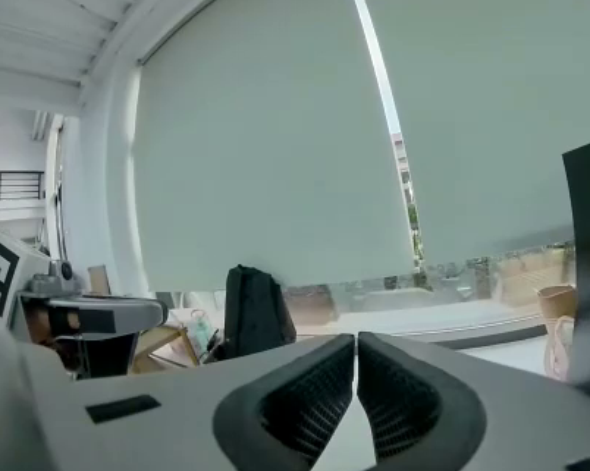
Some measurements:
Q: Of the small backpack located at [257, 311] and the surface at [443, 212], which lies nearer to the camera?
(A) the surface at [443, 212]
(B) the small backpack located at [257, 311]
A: (A) the surface at [443, 212]
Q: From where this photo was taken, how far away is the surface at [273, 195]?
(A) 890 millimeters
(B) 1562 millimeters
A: (A) 890 millimeters
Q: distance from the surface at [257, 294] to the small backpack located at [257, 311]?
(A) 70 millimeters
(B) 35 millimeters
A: (A) 70 millimeters
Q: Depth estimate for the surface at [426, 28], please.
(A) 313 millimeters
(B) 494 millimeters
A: (B) 494 millimeters
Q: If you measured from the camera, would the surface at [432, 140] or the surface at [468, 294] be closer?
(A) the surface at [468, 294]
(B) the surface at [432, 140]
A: (B) the surface at [432, 140]
